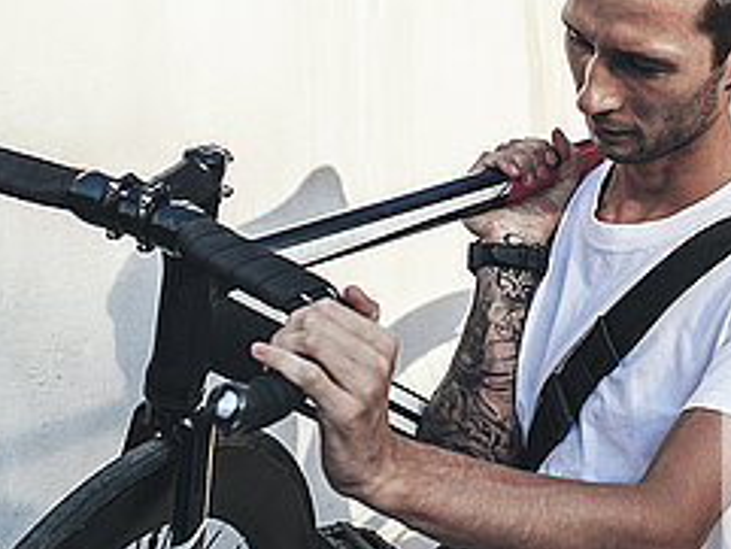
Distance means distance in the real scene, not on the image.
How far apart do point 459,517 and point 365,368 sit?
0.60 feet

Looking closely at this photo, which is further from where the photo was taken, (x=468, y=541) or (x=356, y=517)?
(x=356, y=517)

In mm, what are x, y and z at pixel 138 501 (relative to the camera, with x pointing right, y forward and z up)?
(-271, 2041, -273)

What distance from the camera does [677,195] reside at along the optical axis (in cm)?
177

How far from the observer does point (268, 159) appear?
348 cm

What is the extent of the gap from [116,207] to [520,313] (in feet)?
1.64

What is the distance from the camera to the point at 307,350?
134 cm

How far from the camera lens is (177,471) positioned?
2.04 m

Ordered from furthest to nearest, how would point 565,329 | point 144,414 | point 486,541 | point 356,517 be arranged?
point 356,517 > point 144,414 > point 565,329 > point 486,541

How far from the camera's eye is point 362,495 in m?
1.39

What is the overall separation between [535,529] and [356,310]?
25 cm

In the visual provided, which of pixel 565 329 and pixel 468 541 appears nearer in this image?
pixel 468 541

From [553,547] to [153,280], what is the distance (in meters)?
1.96

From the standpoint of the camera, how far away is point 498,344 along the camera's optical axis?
2001mm

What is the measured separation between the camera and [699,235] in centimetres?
169

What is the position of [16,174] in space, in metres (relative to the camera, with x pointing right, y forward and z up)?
(-0.40, 1.97, 0.12)

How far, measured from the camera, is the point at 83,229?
322 cm

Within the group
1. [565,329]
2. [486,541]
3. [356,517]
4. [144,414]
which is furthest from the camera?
[356,517]

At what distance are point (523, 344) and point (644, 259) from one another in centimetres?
25

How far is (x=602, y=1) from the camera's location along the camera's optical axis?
162cm

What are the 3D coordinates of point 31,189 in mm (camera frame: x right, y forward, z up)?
(-386, 1964, 100)

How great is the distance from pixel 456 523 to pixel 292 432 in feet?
6.99

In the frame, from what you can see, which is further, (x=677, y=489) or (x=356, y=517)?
(x=356, y=517)
